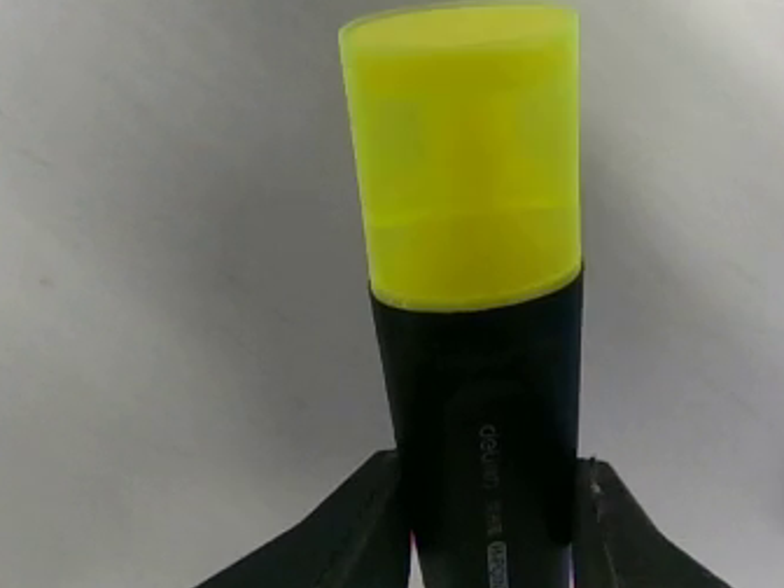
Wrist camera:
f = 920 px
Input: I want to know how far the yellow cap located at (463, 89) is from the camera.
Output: 10 cm.
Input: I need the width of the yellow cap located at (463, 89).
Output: 3 cm.
